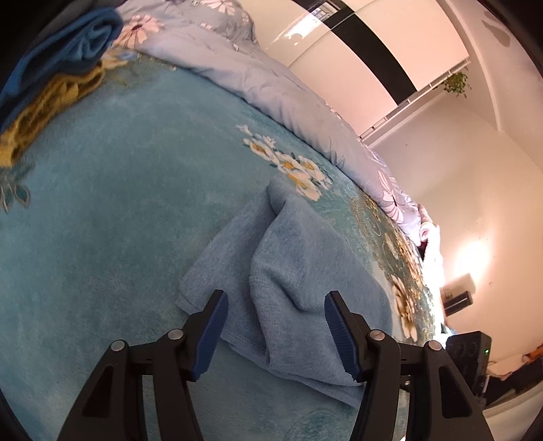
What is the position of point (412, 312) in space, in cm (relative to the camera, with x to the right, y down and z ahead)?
(34.6, 18.6, 41.9)

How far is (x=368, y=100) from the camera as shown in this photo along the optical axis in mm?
1436

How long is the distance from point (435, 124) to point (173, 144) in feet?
11.873

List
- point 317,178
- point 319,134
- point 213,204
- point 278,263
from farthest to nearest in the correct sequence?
point 319,134 > point 317,178 > point 213,204 > point 278,263

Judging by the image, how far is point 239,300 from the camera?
0.465ft

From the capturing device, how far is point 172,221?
0.154 metres

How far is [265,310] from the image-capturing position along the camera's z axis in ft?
0.438

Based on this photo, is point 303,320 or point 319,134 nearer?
point 303,320

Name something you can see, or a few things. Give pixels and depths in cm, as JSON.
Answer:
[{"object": "pale blue quilt", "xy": [272, 98], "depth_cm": 39.4}, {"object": "teal floral blanket", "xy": [119, 204], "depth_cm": 12.6}, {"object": "light blue towel", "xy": [299, 271], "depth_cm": 15.7}]

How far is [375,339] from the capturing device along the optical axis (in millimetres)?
70

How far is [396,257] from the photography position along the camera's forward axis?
52.4cm

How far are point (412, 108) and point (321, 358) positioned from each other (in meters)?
4.015

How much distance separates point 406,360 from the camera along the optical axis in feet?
0.201

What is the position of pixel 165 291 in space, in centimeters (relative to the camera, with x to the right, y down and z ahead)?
(-7.4, 3.6, 12.4)

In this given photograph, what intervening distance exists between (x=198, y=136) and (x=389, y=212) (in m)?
0.672

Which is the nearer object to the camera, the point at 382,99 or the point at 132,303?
the point at 132,303

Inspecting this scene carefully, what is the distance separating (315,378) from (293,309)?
6.1cm

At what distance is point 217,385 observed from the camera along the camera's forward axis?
0.363 feet
